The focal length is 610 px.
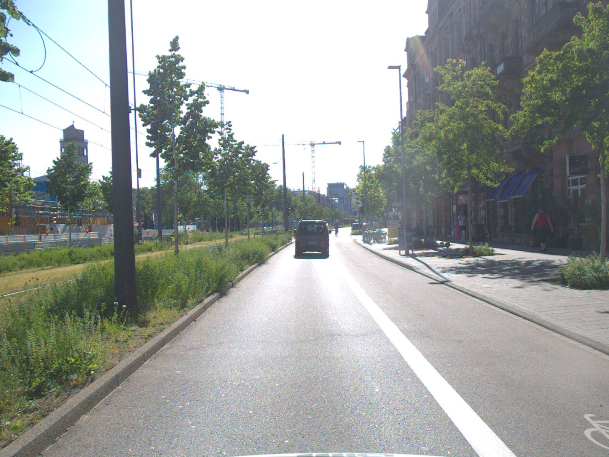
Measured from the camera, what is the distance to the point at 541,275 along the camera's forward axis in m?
15.9

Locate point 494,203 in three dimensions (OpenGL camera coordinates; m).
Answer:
(11.74, 1.43, -37.78)

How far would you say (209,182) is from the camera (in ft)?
83.1

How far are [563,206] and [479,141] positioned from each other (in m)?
4.83

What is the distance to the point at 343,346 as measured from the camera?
7793 millimetres

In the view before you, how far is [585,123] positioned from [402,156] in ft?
68.0

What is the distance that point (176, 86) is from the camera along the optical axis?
49.1 feet

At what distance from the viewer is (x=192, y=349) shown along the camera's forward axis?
7.78 meters

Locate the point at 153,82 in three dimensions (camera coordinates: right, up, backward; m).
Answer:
(-3.72, 3.41, -15.15)

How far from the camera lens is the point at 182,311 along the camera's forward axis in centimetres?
1055

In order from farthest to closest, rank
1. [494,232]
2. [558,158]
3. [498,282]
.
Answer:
1. [494,232]
2. [558,158]
3. [498,282]

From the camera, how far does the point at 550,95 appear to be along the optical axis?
615 inches

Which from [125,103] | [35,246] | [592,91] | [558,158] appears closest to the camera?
[125,103]

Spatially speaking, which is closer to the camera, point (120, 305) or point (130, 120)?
point (120, 305)

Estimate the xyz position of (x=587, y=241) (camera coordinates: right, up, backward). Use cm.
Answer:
(1148, -51, -2474)

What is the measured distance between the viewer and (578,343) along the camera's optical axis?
312 inches

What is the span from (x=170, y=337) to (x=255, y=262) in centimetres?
1519

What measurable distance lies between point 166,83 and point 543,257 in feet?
44.7

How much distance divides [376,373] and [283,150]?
5329 cm

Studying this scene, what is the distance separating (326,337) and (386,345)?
944 millimetres

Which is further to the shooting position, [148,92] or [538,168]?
[538,168]

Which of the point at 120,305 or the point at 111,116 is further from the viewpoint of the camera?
the point at 111,116

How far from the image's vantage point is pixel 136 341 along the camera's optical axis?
8.02 metres
